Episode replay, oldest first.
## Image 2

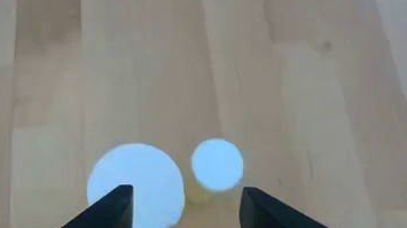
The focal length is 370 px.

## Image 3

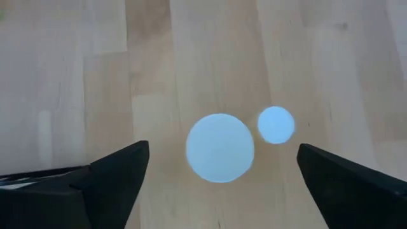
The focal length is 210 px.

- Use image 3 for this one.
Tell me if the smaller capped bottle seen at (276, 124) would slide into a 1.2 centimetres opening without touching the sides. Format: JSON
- {"estimate": false}
